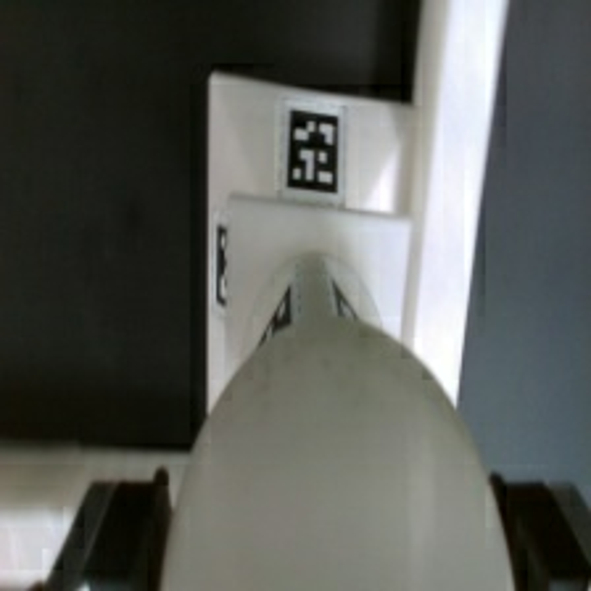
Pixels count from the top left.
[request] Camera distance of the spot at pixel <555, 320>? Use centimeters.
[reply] About 20.3 cm
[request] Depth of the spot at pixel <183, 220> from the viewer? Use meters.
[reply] About 0.188 m
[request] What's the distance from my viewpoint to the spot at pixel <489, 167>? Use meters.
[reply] About 0.188 m
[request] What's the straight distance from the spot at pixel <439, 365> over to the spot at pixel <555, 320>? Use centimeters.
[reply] About 7.6 cm
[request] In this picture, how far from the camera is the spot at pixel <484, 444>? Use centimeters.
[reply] About 21.4 cm
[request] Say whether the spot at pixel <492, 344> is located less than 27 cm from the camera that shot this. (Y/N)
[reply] Y
